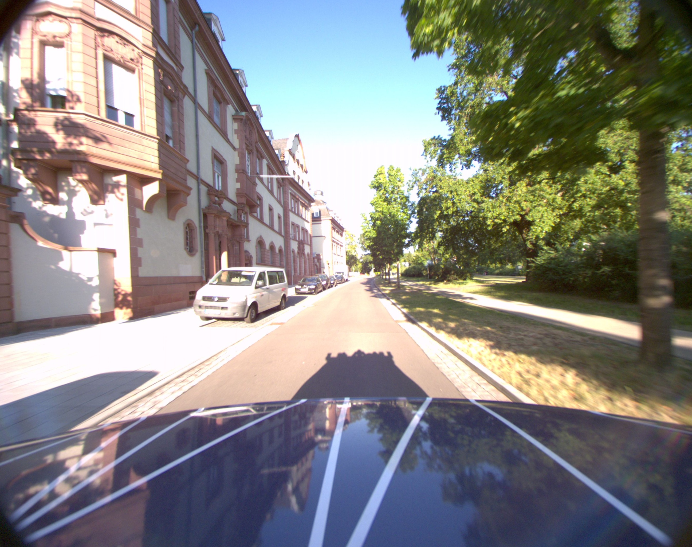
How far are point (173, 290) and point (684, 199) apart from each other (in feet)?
68.0

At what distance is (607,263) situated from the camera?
800 cm

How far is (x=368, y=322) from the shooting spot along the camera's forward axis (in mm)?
11789

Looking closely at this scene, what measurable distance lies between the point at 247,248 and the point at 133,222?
10.8 m

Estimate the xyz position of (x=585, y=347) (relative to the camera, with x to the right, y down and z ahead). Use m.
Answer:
(6.06, 1.82, 6.18)

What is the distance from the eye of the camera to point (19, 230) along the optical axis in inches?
268

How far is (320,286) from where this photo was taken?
20287mm

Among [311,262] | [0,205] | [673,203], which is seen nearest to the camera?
[0,205]

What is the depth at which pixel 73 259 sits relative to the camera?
7.66 metres

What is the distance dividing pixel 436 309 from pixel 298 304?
799cm

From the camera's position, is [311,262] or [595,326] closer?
[595,326]

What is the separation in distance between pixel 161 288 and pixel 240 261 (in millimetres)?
7038

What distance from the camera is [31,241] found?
23.0ft

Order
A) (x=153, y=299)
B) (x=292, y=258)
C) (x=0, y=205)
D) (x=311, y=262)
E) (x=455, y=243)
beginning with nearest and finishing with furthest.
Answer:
(x=0, y=205) → (x=153, y=299) → (x=455, y=243) → (x=292, y=258) → (x=311, y=262)

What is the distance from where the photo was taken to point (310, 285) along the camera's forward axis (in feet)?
61.3

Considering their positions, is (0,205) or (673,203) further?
(673,203)

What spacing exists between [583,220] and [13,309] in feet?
71.2

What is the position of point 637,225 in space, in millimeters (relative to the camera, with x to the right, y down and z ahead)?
(11449, -2014, 9594)

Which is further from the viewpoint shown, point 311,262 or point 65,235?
point 311,262

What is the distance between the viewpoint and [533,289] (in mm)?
11537

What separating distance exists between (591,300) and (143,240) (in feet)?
54.3

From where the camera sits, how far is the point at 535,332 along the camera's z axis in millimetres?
7880

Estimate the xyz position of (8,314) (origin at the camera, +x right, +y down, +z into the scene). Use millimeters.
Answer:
(-9109, 1019, 6524)
